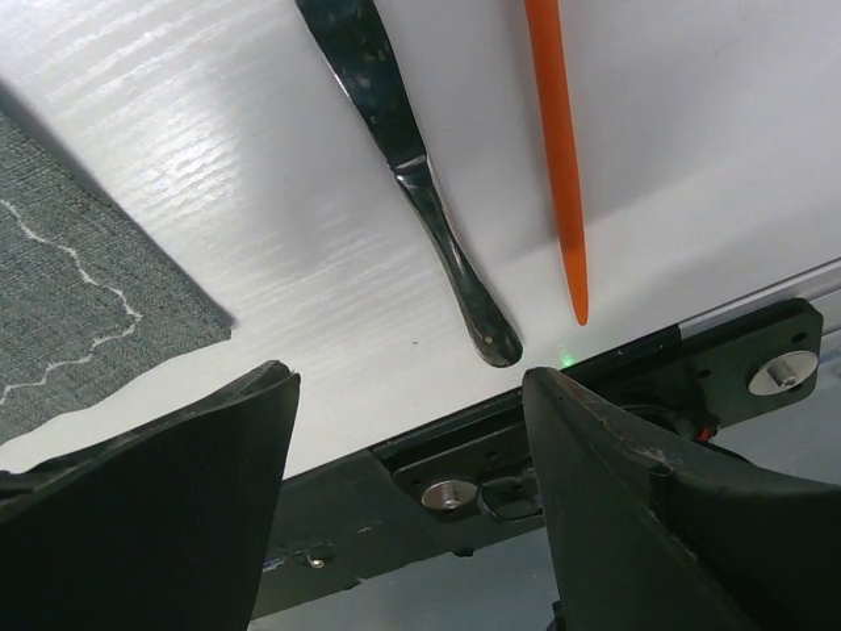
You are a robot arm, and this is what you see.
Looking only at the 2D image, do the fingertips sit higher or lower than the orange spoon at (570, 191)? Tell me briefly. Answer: The fingertips are lower in the 2D image.
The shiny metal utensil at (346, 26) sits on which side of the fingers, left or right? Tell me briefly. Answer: Left.
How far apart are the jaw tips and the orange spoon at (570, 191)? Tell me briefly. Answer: 7.4 cm from the fingertips.
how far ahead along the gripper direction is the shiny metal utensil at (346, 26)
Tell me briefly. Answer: 4.7 cm more.
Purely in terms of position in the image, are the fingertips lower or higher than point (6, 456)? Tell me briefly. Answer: The fingertips are higher in the image.
